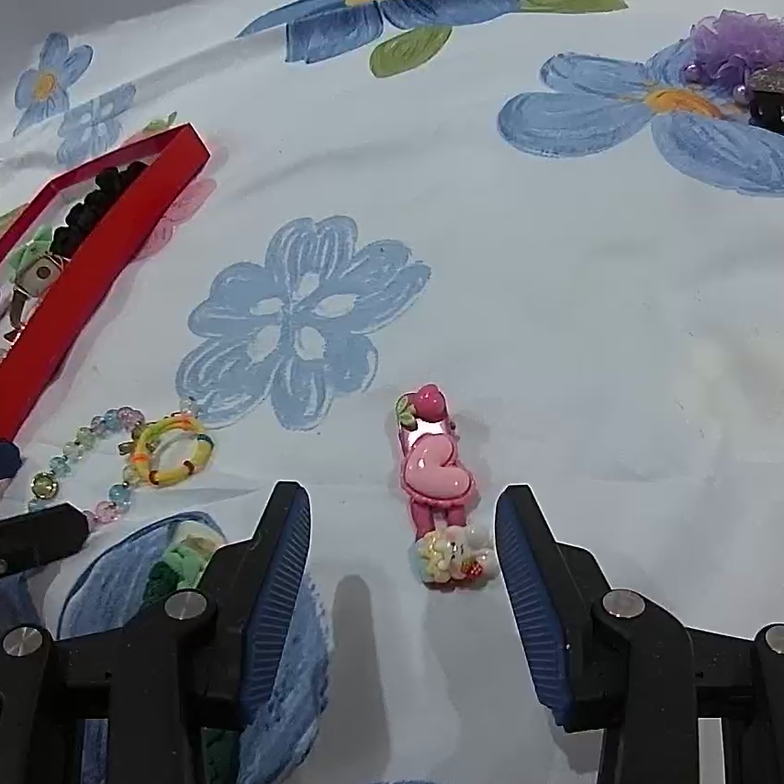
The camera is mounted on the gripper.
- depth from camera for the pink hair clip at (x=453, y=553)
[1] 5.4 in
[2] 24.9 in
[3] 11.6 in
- 1
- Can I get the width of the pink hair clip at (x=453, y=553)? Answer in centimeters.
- 1.9 cm.
